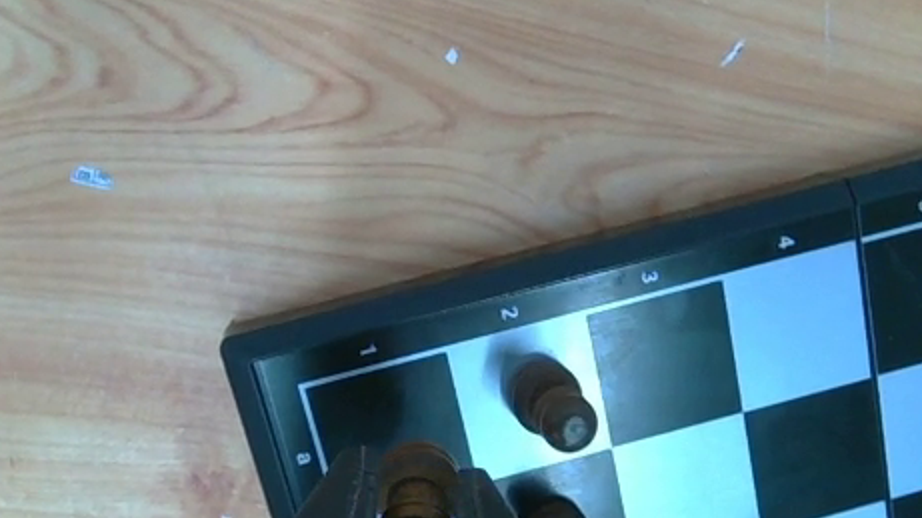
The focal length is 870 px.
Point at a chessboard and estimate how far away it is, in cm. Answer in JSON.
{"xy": [857, 353], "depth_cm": 19.7}
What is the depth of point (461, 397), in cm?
19.0
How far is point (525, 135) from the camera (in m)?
0.194
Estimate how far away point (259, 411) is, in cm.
18.7
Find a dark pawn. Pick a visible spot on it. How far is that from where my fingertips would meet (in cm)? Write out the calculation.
Where the fingertips would meet: pixel (416, 478), depth ≈ 14.9 cm
Dark pawn: pixel (545, 393), depth ≈ 17.6 cm
Ahead = object depth − fingertip depth = 17.6 − 14.9 = 2.7 cm
Right of the fingertips ≈ 2.6 cm
Down from the fingertips ≈ -1.4 cm
Distance = √(ahead² + right² + down²) = √(2.7² + 2.6² + (-1.4)²) = 4.0 cm
